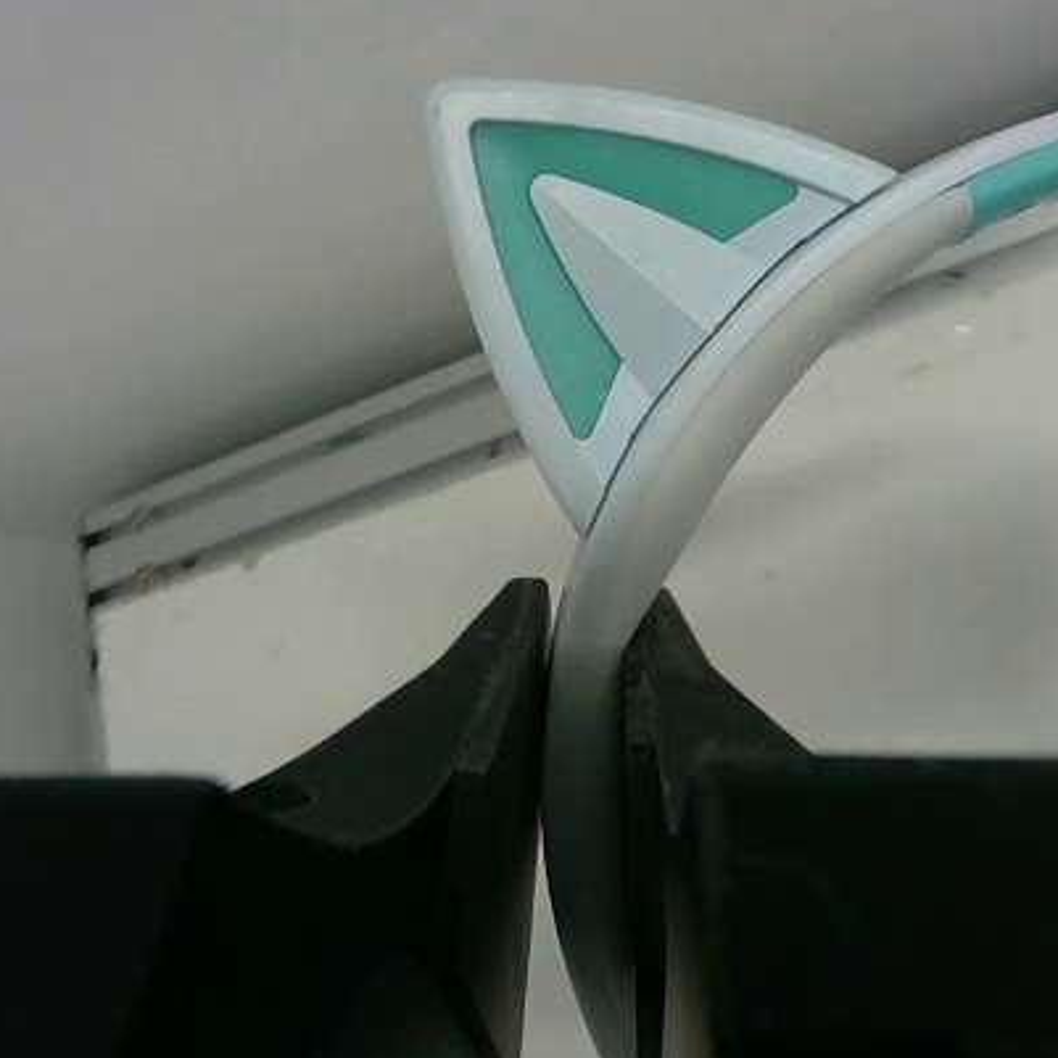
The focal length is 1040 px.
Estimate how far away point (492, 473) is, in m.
0.417
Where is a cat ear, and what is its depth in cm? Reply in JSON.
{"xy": [613, 217], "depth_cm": 11.7}
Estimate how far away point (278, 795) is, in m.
0.075
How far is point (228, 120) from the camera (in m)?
0.317
